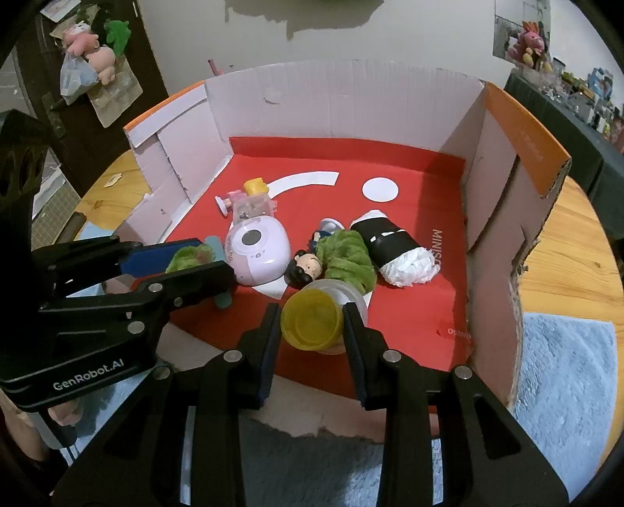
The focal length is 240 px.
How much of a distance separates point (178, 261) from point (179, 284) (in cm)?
2.8

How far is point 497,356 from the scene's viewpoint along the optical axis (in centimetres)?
7.8

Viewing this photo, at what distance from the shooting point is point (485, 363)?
0.085 meters

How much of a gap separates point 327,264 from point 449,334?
0.083 meters

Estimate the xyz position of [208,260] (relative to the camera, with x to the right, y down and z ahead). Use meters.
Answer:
(-0.060, 0.006, 0.133)

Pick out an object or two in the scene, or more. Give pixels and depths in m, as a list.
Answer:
- yellow-lidded tub (312, 320): 0.107 m
- cardboard box (351, 101): 0.179 m
- black-and-white roll (394, 250): 0.136 m
- small doll (306, 267): 0.141 m
- fuzzy green toy (183, 257): 0.127 m

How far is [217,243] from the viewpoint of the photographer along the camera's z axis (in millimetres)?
152

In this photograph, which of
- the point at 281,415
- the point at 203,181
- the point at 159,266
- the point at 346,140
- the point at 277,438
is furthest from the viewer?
the point at 203,181

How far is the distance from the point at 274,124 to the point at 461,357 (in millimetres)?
250

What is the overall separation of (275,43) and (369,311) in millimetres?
1159

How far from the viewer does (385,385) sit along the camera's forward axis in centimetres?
6.7

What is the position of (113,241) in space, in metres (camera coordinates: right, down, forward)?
(-0.130, -0.005, 0.120)

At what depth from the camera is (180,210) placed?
221 mm

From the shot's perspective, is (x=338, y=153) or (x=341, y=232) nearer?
(x=341, y=232)

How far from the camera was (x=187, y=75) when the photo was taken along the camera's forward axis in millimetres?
966

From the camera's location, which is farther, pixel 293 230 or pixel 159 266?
pixel 293 230

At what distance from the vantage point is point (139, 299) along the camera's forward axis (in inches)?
3.07

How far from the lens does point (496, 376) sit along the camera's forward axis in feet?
0.231
